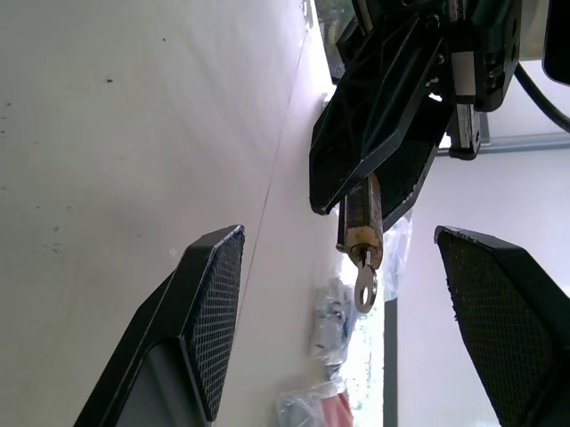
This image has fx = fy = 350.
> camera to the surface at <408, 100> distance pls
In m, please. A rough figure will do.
It's roughly 0.10 m from the lens.
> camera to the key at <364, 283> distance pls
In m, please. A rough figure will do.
It's roughly 0.09 m from the lens.
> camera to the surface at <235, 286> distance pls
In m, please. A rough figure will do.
It's roughly 0.09 m from the lens.
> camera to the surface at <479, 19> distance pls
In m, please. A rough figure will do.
It's roughly 0.10 m from the lens.
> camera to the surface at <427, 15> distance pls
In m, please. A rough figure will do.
It's roughly 0.11 m from the lens.
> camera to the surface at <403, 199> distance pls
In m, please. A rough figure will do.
It's roughly 0.12 m from the lens.
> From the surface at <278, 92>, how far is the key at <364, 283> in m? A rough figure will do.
Straight line: 0.35 m.
